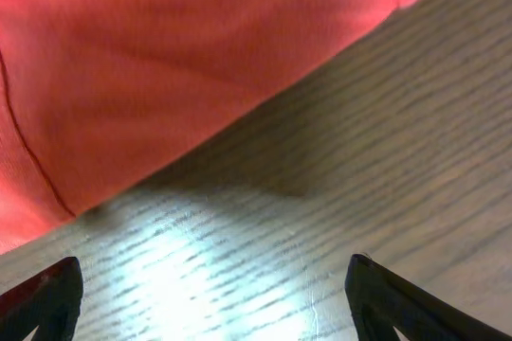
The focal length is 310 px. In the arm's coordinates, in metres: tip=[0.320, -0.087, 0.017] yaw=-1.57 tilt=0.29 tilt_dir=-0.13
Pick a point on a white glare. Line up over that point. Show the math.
White glare: at (190, 279)
Going straight down, the gripper lands at: (208, 245)
Offset right in the picture: about -0.007 m
Offset up in the picture: about -0.015 m
Picture right, in the arm's axes = (cos(yaw), sin(yaw)) = (cos(-1.57), sin(-1.57)) = (0.001, -1.000)
Picture up, in the arm's axes = (-sin(yaw), cos(yaw)) = (1.000, 0.001)
Move = offset right * picture right + offset up * picture up = -0.007 * (0.001, -1.000) + (-0.015) * (1.000, 0.001) = (-0.015, 0.007) m
Goal = tip + move = (0.320, -0.087) + (-0.015, 0.007) = (0.305, -0.080) m
Distance to move = sqrt((-0.015)^2 + 0.007^2) = 0.017 m
Lined up before the move (within 0.02 m)? 0.017 < 0.02, so yes
